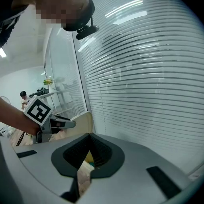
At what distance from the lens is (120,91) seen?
0.322 m

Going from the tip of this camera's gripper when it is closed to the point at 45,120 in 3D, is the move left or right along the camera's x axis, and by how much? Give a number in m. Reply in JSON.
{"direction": "left", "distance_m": 0.131}

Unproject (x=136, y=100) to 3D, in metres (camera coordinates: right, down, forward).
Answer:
(0.170, -0.007, 0.288)

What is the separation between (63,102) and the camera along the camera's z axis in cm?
92.5

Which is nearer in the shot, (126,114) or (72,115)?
(126,114)

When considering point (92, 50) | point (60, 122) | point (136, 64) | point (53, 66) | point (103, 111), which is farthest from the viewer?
point (53, 66)

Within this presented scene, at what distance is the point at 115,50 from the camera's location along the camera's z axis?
0.814 feet

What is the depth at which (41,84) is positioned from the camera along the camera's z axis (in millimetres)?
1344

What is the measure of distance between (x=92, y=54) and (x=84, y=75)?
6.72 inches

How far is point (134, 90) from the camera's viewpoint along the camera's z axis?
0.279 meters

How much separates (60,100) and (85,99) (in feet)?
2.751

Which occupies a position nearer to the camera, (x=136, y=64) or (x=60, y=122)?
(x=60, y=122)

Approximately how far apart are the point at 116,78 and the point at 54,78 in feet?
3.791

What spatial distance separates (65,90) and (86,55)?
1.848 ft

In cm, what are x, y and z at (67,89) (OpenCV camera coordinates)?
(-42.5, -15.9, 66.2)

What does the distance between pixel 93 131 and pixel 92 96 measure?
381mm

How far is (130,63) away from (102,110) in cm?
34.1

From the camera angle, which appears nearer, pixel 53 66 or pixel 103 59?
pixel 103 59

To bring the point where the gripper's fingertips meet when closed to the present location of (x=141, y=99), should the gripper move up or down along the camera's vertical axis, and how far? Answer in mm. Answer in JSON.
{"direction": "up", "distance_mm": 62}

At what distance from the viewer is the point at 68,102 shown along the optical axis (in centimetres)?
78.7

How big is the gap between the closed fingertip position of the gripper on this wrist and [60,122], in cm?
13.0

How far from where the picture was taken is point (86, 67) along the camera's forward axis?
399 millimetres

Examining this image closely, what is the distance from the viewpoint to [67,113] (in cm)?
98.4

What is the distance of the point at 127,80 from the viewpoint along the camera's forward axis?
0.281m

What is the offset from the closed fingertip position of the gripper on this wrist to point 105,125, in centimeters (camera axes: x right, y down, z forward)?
(5.5, 13.7, 38.2)

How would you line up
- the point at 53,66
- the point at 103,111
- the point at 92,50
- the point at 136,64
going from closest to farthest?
the point at 136,64
the point at 92,50
the point at 103,111
the point at 53,66

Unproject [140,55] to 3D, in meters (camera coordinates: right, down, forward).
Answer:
(0.171, -0.191, 0.202)
